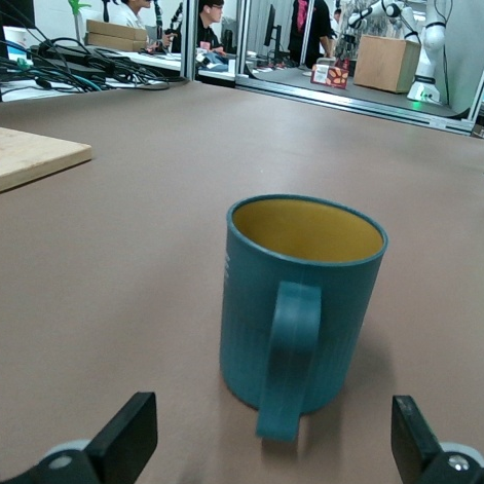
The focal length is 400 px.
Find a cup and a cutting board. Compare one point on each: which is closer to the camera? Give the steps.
Cup: at (290, 326), depth ≈ 15.3 cm
Cutting board: at (8, 158), depth ≈ 42.7 cm
Depths: 15.3 < 42.7
Answer: cup
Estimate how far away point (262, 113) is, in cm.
108.1
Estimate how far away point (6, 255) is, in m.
0.295
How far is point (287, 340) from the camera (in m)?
0.153
